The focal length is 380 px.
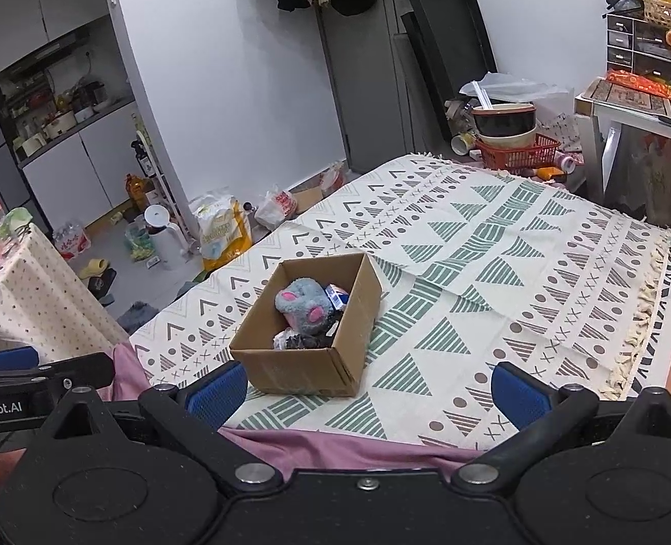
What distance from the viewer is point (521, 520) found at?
0.138ft

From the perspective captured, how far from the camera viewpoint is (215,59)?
1.382 m

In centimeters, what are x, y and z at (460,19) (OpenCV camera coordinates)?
(37.4, -79.9, 95.6)

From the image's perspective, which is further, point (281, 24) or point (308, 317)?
point (281, 24)

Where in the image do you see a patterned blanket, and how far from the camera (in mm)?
[485, 262], 598 mm

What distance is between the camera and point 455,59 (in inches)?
36.59

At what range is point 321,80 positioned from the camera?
69.30 inches

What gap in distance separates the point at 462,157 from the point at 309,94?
1021mm

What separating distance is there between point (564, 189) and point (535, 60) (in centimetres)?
56.1

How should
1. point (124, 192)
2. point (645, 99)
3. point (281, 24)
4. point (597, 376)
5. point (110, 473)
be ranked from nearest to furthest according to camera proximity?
point (110, 473), point (597, 376), point (645, 99), point (281, 24), point (124, 192)

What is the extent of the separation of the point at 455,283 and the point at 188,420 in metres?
0.553

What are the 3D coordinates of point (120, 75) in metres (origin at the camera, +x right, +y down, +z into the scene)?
(-1.666, -1.476, 2.275)

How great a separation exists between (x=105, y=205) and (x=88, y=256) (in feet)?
1.475

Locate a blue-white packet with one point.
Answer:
(338, 294)

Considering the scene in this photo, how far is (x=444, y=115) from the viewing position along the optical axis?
1016 millimetres

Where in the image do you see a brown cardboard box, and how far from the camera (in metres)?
(306, 374), 0.456 metres

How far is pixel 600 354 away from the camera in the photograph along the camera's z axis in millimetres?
414

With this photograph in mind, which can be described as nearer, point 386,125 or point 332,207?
point 332,207

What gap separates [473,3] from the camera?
97.9 cm

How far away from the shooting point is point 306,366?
0.446m
